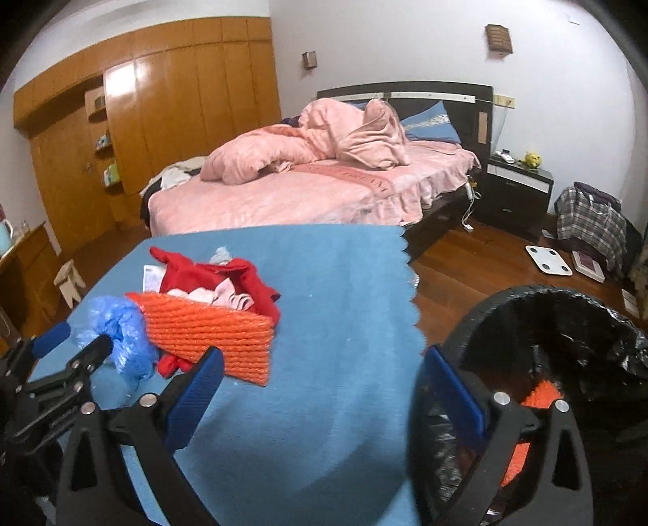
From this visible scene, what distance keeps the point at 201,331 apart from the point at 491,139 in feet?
6.805

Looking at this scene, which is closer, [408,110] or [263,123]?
[408,110]

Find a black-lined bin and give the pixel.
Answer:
(567, 323)

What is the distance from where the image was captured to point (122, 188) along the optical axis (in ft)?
6.790

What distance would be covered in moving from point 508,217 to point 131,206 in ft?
12.041

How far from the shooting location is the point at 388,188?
0.848 m

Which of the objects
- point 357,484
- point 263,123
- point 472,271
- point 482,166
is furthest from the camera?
point 263,123

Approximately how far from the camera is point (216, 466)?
0.434 feet

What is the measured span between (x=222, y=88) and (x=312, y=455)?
11.577 ft

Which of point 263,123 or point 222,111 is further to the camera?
point 263,123

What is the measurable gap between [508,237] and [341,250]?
1525mm

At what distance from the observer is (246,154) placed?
2.882 feet

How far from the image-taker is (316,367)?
0.679 ft

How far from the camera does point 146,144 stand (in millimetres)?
1991

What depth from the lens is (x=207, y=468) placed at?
13.0cm

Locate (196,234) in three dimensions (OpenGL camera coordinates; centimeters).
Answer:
(-26.8, 8.8, -46.7)

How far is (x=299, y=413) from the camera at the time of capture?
0.565 ft

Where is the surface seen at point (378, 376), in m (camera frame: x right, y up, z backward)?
(0.045, -0.084, -0.195)
